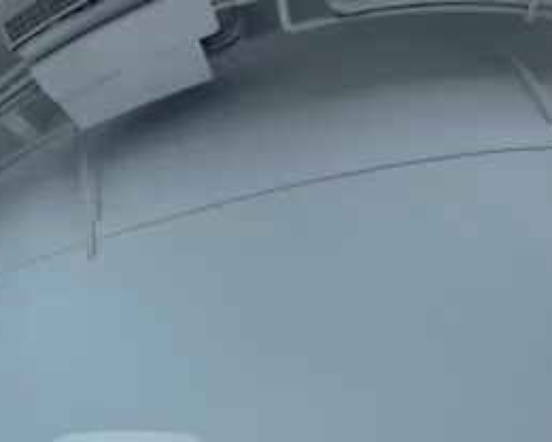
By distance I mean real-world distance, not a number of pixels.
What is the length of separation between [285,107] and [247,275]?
924mm

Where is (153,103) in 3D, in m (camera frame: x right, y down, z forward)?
(-0.691, -0.763, 1.971)

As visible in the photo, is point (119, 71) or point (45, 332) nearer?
point (45, 332)

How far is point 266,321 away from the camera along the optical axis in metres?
1.22

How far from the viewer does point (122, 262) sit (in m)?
1.41

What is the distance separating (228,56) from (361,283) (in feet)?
5.20

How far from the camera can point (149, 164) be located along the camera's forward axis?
171.3cm

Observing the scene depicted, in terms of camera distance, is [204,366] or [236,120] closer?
[204,366]

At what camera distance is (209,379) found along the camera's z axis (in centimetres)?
111.7

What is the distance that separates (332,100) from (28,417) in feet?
7.24

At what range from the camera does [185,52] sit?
1525 mm

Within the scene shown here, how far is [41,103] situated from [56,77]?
663mm

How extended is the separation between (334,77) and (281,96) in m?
0.30

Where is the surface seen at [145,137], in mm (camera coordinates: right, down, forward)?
(-709, -518, 1832)

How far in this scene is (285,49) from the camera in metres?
2.02

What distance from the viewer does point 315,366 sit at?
112.6 cm

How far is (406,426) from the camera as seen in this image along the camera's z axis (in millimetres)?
1008

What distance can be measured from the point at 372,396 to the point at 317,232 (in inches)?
25.57

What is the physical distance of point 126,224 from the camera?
59.68 inches

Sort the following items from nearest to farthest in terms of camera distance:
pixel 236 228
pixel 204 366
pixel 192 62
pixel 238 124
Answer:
pixel 204 366
pixel 236 228
pixel 192 62
pixel 238 124

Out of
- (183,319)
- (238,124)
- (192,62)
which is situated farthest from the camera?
(238,124)

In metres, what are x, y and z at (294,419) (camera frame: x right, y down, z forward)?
(0.109, 0.672, 1.032)

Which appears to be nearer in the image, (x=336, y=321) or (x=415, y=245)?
(x=336, y=321)
